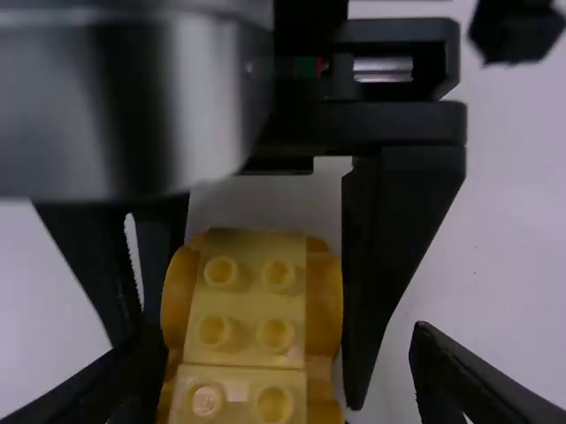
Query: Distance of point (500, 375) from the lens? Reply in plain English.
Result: Around 6 cm.
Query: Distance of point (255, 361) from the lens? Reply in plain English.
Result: Around 8 cm.
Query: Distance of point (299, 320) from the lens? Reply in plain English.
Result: Around 9 cm.
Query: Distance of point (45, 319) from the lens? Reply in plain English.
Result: Around 13 cm.
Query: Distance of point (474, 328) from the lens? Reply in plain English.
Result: Around 13 cm.
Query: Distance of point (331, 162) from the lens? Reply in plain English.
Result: Around 17 cm.
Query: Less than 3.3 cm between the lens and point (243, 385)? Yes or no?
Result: no
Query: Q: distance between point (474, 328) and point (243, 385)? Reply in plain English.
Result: My estimate is 10 cm.
